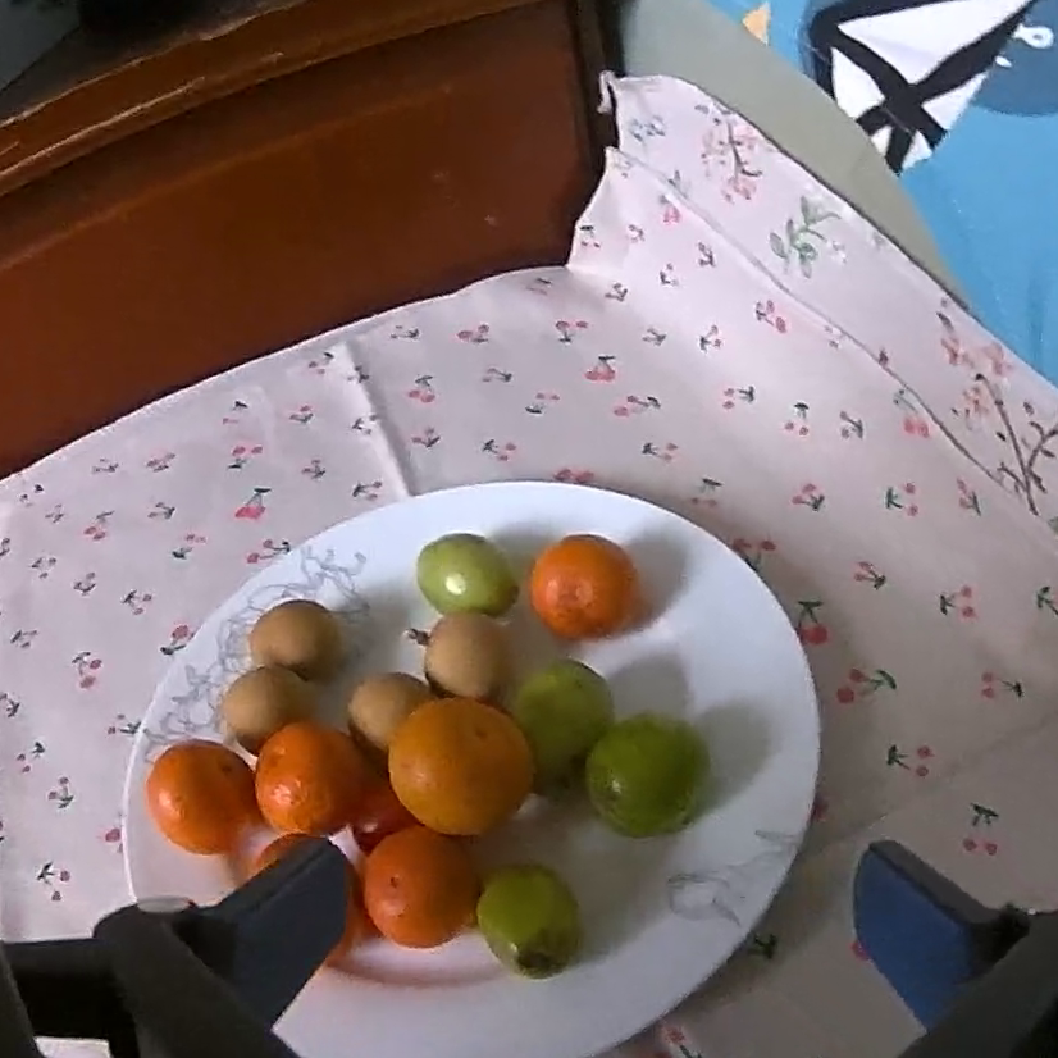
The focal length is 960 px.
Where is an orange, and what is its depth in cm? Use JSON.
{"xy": [459, 761], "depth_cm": 22.2}
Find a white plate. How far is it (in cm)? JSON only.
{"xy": [388, 1021], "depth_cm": 21.7}
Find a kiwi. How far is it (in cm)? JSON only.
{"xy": [302, 639], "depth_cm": 28.1}
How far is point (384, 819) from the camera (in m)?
0.242
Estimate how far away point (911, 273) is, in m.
0.253
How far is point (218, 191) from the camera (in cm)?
36.0
